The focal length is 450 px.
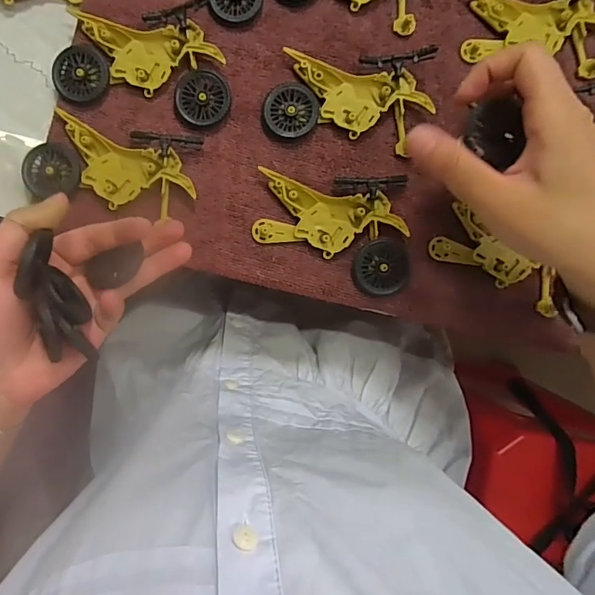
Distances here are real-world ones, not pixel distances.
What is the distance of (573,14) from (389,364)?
0.29 meters

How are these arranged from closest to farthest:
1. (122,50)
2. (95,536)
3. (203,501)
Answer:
(95,536), (203,501), (122,50)

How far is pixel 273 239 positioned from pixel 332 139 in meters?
0.08

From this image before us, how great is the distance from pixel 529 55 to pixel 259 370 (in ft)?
0.90

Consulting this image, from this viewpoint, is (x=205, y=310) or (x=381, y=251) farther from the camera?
(x=205, y=310)

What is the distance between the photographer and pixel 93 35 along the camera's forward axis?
270mm

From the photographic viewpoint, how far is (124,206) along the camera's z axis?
0.28 metres

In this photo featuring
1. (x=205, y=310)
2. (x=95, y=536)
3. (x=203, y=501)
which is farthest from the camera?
(x=205, y=310)

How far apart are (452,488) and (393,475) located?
0.098 feet

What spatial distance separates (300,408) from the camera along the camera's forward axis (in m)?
0.34

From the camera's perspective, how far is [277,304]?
45.4cm

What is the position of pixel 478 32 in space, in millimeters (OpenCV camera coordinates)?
(124, -189, 321)

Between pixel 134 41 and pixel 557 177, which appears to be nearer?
pixel 557 177

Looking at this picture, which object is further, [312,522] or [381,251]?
[381,251]

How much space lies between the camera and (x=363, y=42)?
31.0 cm

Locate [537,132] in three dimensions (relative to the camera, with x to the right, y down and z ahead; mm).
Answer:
(111, -80, 223)

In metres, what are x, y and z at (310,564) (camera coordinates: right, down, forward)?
(0.003, 0.110, 0.200)

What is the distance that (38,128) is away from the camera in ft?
0.92

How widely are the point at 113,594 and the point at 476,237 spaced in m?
0.29

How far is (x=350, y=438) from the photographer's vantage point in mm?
306

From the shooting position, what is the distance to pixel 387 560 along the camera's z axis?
8.03 inches

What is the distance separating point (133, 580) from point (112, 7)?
332 mm

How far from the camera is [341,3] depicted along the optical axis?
30.3 centimetres
